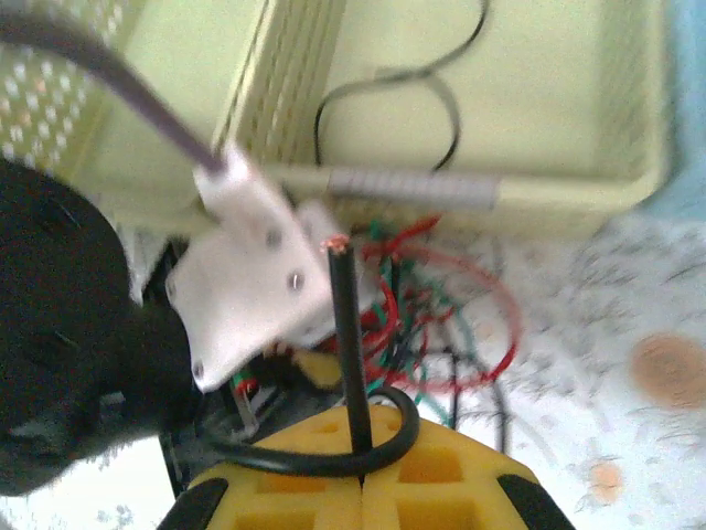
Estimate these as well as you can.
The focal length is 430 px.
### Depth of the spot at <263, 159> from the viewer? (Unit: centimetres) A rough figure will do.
26 centimetres

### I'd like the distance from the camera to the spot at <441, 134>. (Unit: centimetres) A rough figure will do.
30 centimetres

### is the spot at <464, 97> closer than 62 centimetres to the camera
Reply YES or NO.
YES

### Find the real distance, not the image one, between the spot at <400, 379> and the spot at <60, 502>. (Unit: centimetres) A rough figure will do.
24 centimetres

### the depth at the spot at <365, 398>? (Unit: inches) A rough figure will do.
3 inches

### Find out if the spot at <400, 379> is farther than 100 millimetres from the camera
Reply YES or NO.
YES

